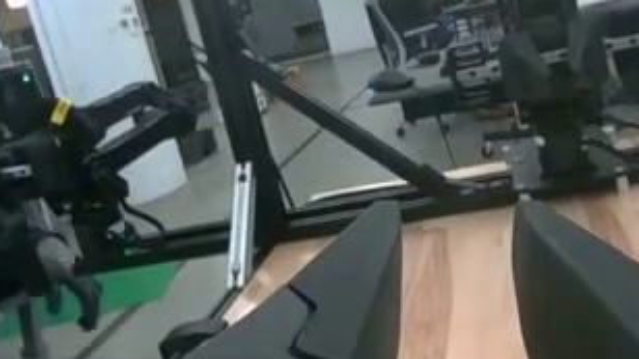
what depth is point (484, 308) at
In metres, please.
0.56 metres
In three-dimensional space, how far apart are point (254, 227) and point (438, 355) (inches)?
14 inches
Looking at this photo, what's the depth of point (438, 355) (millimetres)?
510 millimetres
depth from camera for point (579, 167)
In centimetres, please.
75 centimetres
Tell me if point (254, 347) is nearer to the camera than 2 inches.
no
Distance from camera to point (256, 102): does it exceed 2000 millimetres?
no
